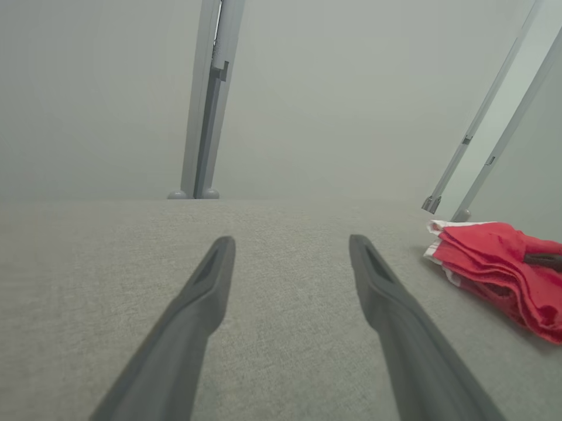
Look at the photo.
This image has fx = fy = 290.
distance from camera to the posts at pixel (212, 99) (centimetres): 57.4
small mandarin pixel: Not in the image.
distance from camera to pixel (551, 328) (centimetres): 22.7
